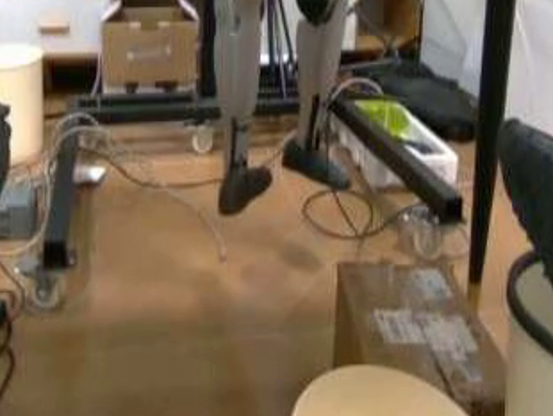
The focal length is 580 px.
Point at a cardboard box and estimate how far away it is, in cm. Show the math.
Pixel: (148, 40)
Opposite edges: (101, 45), (196, 42)
Size in the image = √((196 − 101)² + (45 − 42)²) = 95 px
Actual size ≈ 35.1 cm
Depth = focal length × actual size / size in the image = 580 × 35.1 / 95 = 214.3 cm
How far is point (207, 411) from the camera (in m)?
1.079
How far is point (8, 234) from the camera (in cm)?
155.9
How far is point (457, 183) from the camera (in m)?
1.803
